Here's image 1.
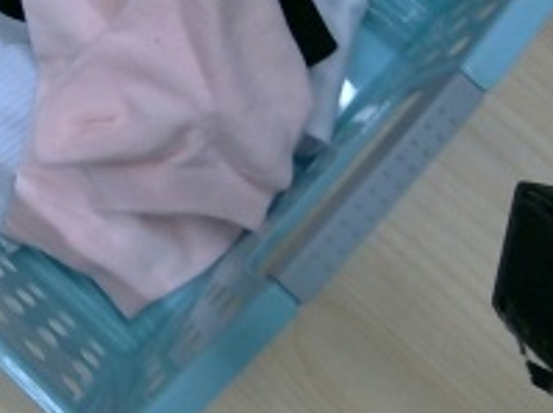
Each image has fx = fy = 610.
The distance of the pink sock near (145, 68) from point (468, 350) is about 6.7 in.
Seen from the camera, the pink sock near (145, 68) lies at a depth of 7.6 in.
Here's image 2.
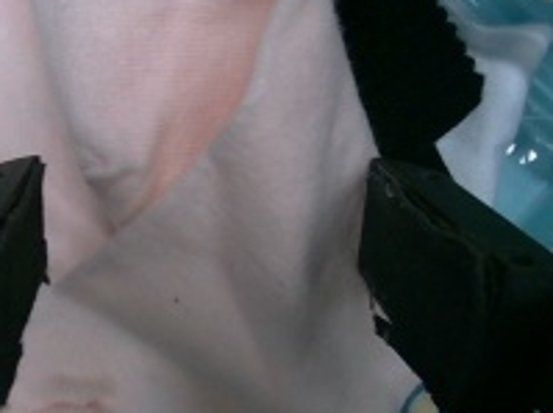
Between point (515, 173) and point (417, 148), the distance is 2.5 in.
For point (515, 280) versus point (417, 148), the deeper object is point (417, 148).
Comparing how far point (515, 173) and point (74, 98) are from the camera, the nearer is point (74, 98).
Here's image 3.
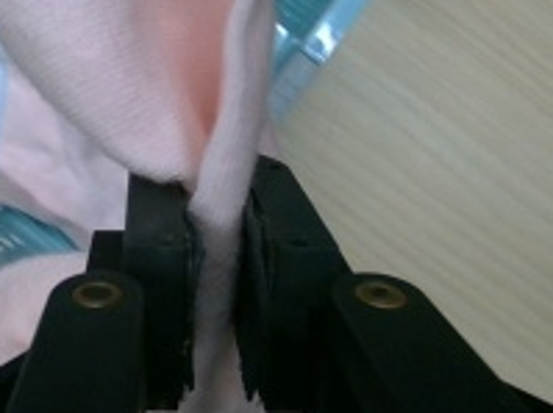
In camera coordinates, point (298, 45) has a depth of 9.5 in.
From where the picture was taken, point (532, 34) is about 13.4 in away.
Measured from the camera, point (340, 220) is 12.6 in away.
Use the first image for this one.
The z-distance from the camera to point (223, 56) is 7.5 in.
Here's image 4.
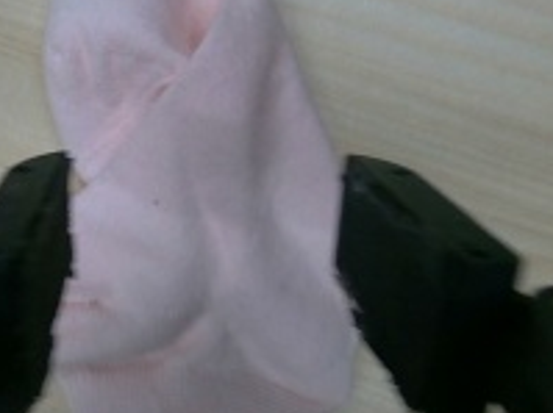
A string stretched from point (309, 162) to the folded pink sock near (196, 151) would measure 1.2 in.
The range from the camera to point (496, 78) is 6.5 in.
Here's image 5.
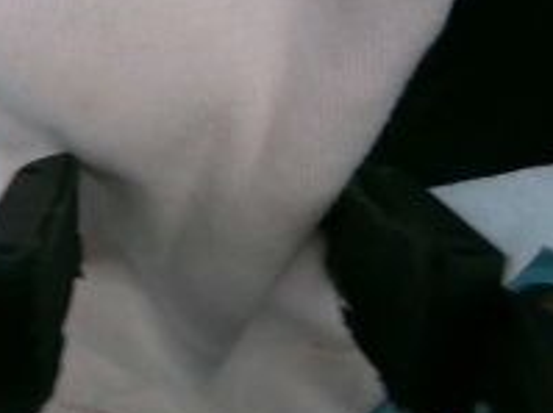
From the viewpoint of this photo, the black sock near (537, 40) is 3.6 in away.
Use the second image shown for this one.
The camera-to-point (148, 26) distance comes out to 3.5 in.
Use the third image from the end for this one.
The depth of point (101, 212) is 11.2 in.
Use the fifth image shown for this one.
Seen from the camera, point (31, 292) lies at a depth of 2.6 in.
